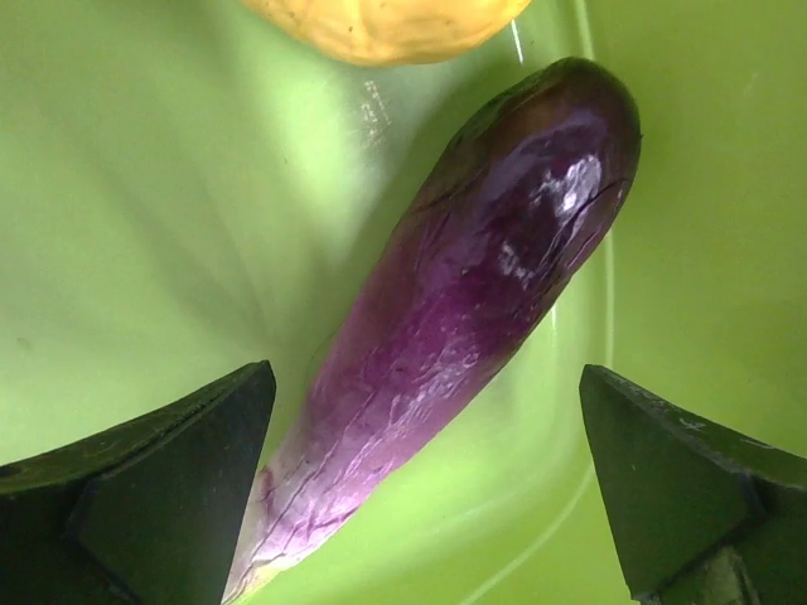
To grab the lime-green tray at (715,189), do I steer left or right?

Easy: right.

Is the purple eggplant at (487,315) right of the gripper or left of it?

Confirmed: right.

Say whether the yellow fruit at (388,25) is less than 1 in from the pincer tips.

No.

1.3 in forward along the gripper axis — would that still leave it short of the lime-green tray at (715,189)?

No.

